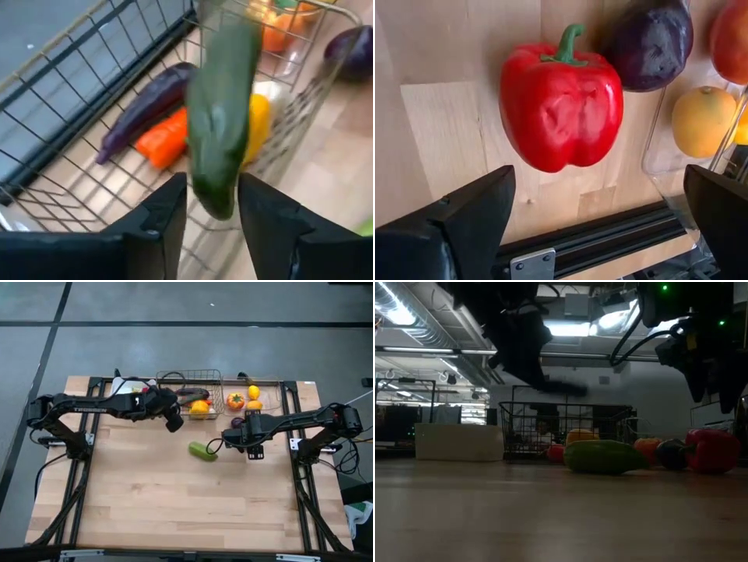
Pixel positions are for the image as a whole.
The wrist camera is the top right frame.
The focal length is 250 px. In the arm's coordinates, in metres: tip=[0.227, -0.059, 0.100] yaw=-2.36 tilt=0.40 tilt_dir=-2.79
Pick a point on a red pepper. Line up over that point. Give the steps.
Red pepper: pixel (560, 102)
Spot straight below the gripper: (565, 138)
Error right in the picture ~ -0.002 m
Error up in the picture ~ 0.022 m
Picture right, in the arm's axes = (cos(yaw), sin(yaw)) = (cos(-2.36), sin(-2.36)) = (-0.710, -0.704)
Picture up, in the arm's axes = (-sin(yaw), cos(yaw)) = (0.704, -0.710)
Move = error right * picture right + error up * picture up = -0.002 * (-0.710, -0.704) + 0.022 * (0.704, -0.710) = (0.017, -0.014) m
Goal = tip + move = (0.227, -0.059) + (0.017, -0.014) = (0.244, -0.073) m
Distance to move = sqrt(0.017**2 + (-0.014)**2) = 0.022 m
Already lined up (within 0.02 m)? 0.022 >= 0.02, so no
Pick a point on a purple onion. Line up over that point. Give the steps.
Purple onion: pixel (648, 42)
Spot straight below the gripper: (565, 138)
Error right in the picture ~ 0.068 m
Error up in the picture ~ 0.044 m
Picture right, in the arm's axes = (cos(yaw), sin(yaw)) = (cos(-2.36), sin(-2.36)) = (-0.710, -0.704)
Picture up, in the arm's axes = (-sin(yaw), cos(yaw)) = (0.704, -0.710)
Move = error right * picture right + error up * picture up = 0.068 * (-0.710, -0.704) + 0.044 * (0.704, -0.710) = (-0.017, -0.079) m
Goal = tip + move = (0.227, -0.059) + (-0.017, -0.079) = (0.210, -0.138) m
Distance to move = sqrt((-0.017)**2 + (-0.079)**2) = 0.081 m
Already lined up (within 0.02 m)? 0.081 >= 0.02, so no
